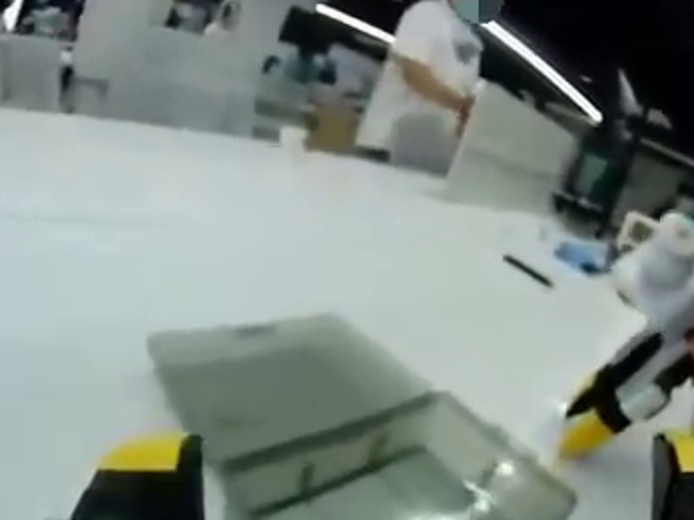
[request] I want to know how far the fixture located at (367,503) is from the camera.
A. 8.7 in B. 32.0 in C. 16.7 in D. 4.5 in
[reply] A.
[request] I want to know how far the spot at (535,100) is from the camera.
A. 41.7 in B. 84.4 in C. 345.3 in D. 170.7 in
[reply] D.
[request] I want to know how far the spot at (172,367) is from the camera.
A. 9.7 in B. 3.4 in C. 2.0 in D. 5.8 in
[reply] A.
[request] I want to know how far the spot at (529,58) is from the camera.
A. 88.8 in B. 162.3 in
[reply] B.
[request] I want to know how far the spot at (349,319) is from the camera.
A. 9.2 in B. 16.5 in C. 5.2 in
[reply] B.
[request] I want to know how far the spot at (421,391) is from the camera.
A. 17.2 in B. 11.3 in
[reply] B.
